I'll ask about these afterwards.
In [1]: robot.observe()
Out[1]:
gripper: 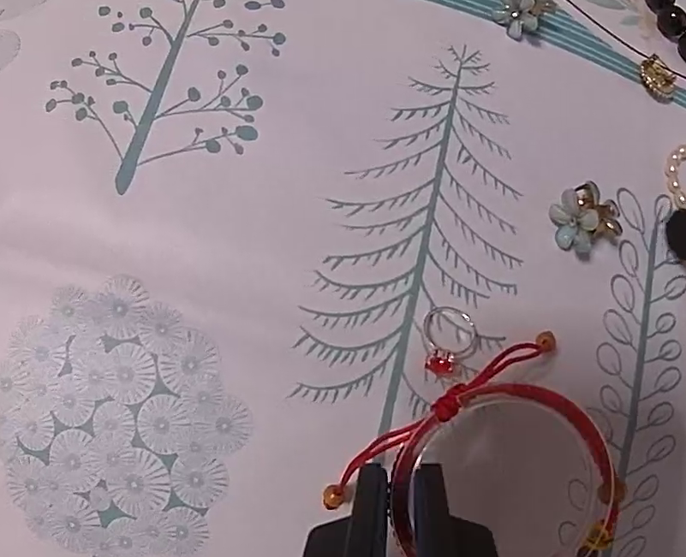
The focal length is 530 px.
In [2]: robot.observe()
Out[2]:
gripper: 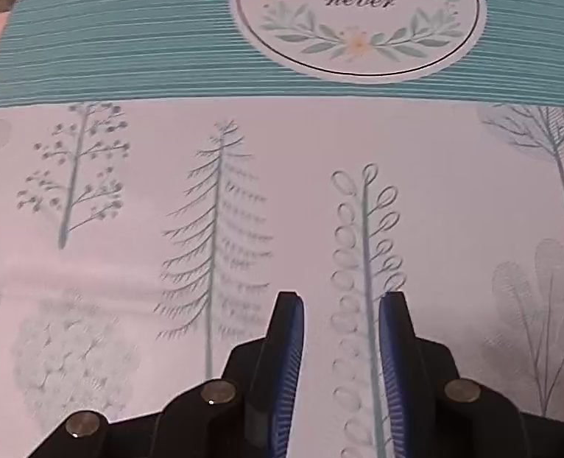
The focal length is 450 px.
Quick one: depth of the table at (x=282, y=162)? 26.5 centimetres
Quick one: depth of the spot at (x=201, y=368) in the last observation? 22.8 centimetres
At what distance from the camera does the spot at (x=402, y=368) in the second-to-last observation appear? 15.5 centimetres
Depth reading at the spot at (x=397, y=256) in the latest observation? 23.9 centimetres
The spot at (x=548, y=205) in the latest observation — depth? 23.9 centimetres
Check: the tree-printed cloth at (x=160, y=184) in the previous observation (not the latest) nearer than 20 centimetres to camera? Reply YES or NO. YES
